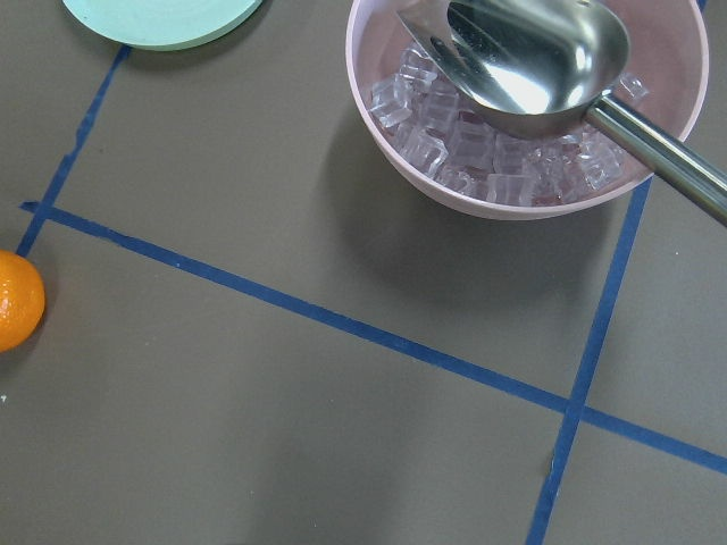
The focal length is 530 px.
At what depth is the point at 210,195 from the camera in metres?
0.38

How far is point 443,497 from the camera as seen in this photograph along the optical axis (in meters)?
0.34

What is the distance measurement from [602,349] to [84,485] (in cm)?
35.7

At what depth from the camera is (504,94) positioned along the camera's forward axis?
0.30 m

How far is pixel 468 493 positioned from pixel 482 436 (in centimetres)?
3.7

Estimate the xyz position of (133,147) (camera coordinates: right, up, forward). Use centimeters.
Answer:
(-17.4, 9.3, 39.4)

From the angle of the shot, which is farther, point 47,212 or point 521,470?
point 47,212

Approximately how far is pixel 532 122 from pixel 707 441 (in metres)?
0.24

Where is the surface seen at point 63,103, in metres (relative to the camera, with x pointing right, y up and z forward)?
(-0.233, 0.129, 0.404)

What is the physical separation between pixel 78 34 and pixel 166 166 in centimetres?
13.8

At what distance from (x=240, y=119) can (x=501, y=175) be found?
19.9 centimetres

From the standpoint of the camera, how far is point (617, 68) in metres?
0.28

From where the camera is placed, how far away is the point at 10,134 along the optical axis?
40.1 centimetres

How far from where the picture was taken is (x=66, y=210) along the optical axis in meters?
0.39

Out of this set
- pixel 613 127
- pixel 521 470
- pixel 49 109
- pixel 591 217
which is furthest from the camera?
pixel 49 109

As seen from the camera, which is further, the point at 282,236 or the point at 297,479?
the point at 282,236

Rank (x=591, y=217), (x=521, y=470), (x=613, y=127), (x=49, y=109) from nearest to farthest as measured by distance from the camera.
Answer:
(x=613, y=127)
(x=521, y=470)
(x=591, y=217)
(x=49, y=109)

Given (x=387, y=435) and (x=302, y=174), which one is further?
(x=302, y=174)

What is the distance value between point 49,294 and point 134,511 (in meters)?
0.16

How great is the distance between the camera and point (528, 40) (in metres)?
0.30

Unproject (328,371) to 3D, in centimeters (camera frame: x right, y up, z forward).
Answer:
(-2.4, -6.9, 35.6)

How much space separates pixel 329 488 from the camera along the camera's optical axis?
34.2 cm

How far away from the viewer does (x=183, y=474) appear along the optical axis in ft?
1.14
